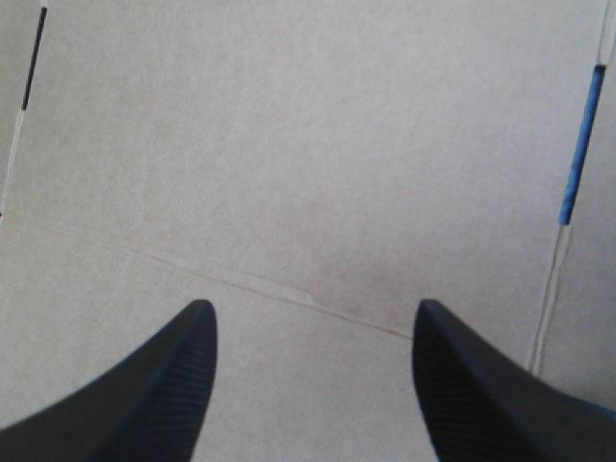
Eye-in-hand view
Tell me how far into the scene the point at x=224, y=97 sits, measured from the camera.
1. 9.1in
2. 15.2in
1
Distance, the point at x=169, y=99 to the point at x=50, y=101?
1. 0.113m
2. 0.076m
2
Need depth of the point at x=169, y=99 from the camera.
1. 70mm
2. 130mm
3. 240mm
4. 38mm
3
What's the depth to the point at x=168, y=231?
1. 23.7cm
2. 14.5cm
1
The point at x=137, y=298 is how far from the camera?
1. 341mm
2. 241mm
2
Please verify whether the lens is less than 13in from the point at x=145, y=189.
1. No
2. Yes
2
